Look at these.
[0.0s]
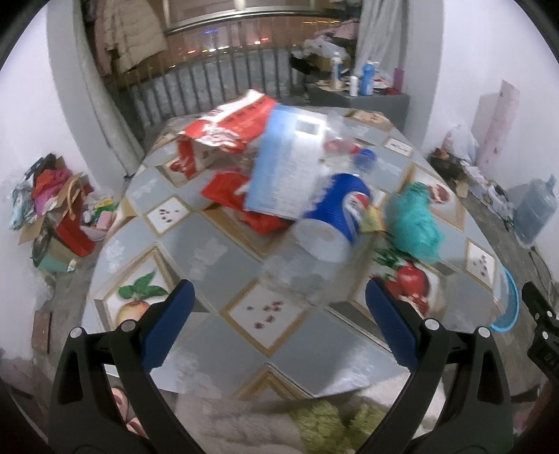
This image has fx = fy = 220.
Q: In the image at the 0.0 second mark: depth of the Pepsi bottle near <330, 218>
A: 7.4 inches.
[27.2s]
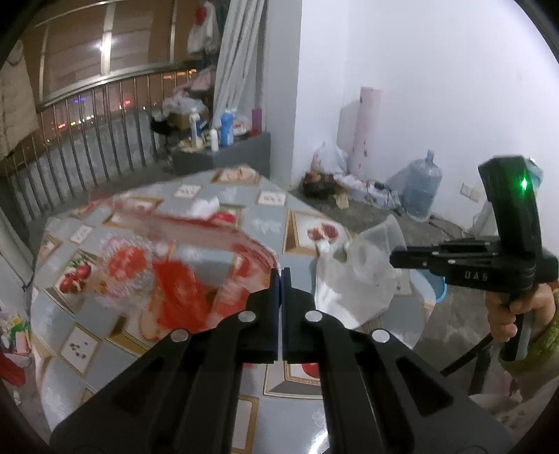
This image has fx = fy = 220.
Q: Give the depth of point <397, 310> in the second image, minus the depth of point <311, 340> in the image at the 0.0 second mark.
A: 2.6 inches.
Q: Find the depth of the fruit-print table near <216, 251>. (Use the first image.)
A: 9.8 inches.
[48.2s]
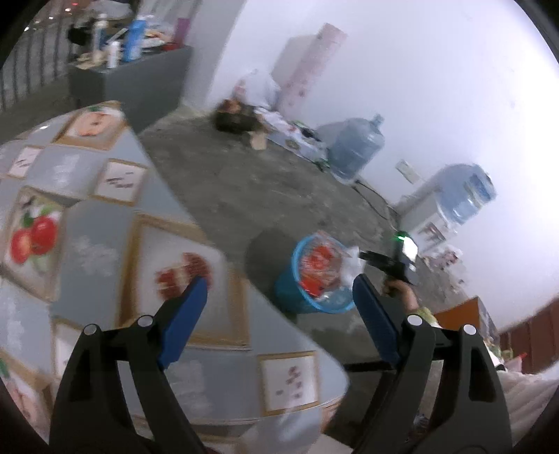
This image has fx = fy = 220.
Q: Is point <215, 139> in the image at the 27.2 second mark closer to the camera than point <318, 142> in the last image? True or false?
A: True.
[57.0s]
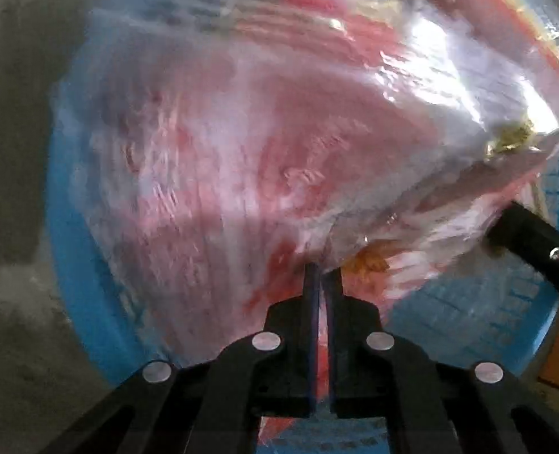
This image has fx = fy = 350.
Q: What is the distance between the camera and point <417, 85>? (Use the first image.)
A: 38.4 inches.
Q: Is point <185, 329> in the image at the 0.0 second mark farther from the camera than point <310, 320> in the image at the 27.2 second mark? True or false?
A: True.
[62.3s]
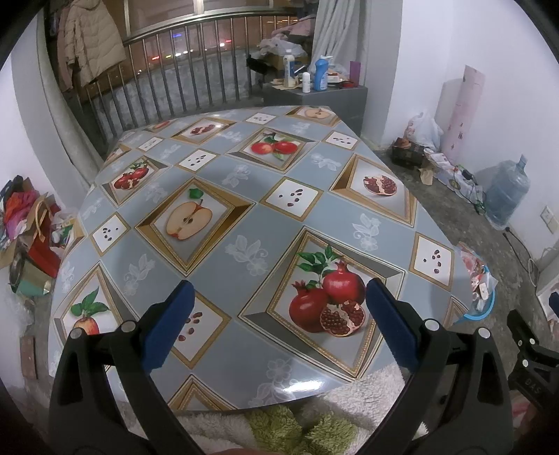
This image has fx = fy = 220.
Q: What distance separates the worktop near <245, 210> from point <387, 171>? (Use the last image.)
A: 10.2 inches.
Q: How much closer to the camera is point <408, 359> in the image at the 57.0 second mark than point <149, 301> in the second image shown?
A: 6.3 inches.
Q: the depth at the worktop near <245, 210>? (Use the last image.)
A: 11.2 inches.
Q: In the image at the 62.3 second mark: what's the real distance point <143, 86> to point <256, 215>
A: 95.0 inches.
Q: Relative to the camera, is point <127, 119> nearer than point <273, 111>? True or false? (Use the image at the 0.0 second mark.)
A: False.
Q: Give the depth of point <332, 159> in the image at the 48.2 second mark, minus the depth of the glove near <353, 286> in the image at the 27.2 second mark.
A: 40.7 inches.
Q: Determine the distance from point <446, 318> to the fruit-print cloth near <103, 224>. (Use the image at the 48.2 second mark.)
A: 47.4 inches.
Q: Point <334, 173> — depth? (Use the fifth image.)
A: 13.2 inches.
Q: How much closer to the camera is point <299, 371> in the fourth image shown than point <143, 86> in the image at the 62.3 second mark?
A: 59.4 inches.
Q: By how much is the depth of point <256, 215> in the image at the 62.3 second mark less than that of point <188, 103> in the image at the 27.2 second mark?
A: 40.8 inches.
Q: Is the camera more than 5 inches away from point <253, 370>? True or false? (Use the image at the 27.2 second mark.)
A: True.
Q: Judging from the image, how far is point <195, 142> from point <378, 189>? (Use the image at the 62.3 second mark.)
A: 15.1 inches.
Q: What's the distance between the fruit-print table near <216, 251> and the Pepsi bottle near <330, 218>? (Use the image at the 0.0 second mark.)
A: 5.6 inches.
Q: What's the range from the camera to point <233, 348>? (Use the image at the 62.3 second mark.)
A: 6.6 inches.
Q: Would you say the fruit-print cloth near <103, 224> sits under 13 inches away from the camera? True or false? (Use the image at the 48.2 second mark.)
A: True.
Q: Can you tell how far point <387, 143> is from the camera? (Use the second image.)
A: 56.4 inches.
